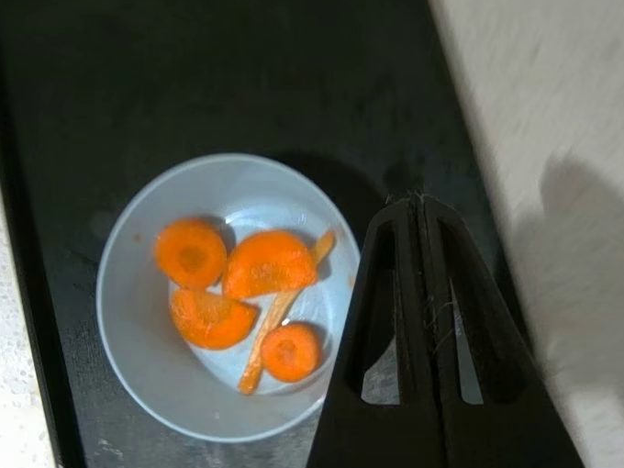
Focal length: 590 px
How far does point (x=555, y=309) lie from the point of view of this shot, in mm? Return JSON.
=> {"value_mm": 270}
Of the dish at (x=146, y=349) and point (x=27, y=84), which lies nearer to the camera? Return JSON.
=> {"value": "dish at (x=146, y=349)"}
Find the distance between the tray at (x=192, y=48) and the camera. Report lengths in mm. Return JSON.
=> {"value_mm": 324}
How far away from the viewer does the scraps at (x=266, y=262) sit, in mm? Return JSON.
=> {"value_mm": 285}
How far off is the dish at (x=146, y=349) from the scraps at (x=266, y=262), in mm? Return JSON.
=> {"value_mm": 67}
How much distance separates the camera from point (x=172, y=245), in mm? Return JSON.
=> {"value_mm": 286}
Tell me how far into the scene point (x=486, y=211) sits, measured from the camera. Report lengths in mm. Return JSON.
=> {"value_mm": 276}
